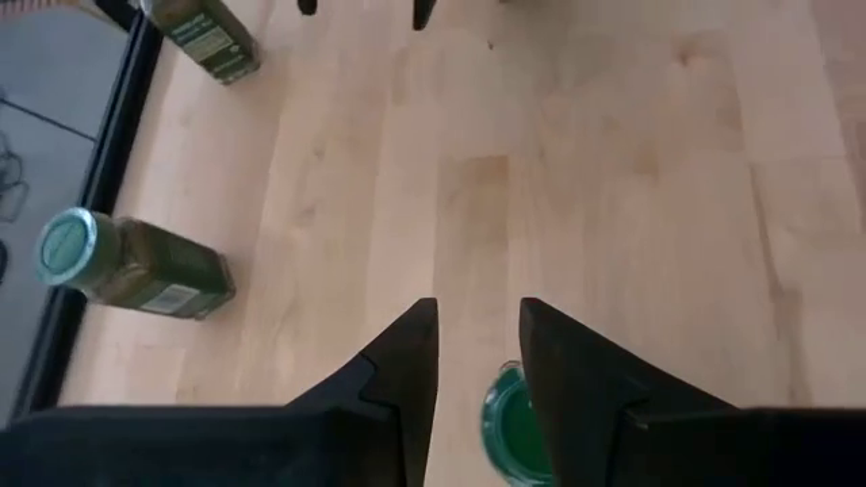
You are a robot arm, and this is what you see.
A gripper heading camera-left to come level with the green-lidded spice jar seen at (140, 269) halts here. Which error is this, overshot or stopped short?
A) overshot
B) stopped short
B
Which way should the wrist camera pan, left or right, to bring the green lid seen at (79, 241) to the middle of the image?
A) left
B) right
A
